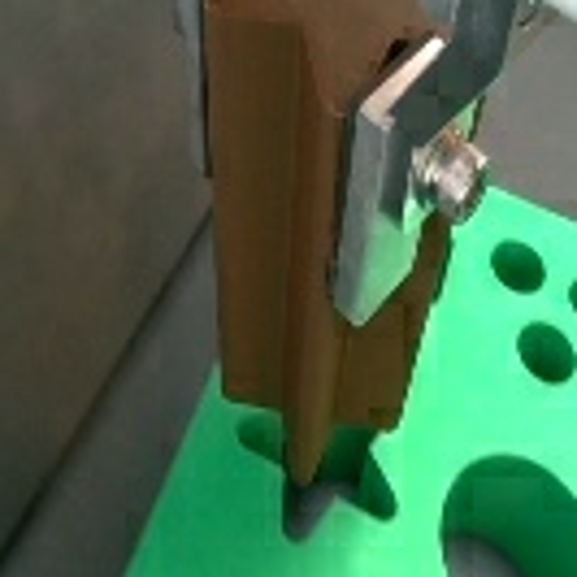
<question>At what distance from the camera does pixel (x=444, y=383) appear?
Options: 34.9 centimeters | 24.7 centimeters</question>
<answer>24.7 centimeters</answer>
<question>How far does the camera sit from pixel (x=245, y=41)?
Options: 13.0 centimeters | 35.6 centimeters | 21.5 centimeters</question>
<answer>13.0 centimeters</answer>
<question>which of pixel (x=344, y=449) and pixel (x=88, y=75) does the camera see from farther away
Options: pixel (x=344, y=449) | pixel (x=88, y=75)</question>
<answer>pixel (x=88, y=75)</answer>
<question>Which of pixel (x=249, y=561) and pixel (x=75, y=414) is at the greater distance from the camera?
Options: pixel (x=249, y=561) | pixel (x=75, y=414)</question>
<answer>pixel (x=75, y=414)</answer>
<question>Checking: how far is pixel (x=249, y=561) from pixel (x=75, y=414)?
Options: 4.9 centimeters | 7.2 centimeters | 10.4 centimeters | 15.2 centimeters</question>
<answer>10.4 centimeters</answer>
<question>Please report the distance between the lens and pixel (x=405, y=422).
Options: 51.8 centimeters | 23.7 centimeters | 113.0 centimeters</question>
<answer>23.7 centimeters</answer>
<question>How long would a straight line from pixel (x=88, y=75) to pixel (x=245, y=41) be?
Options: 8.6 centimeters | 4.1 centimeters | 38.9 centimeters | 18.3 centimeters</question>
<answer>18.3 centimeters</answer>
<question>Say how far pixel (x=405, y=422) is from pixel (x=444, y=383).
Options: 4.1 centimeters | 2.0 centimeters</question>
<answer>2.0 centimeters</answer>
